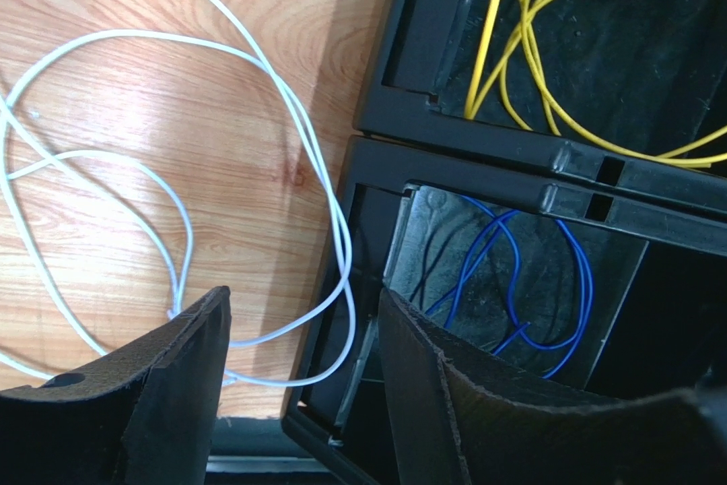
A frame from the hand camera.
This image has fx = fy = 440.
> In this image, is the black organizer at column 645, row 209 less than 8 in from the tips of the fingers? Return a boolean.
True
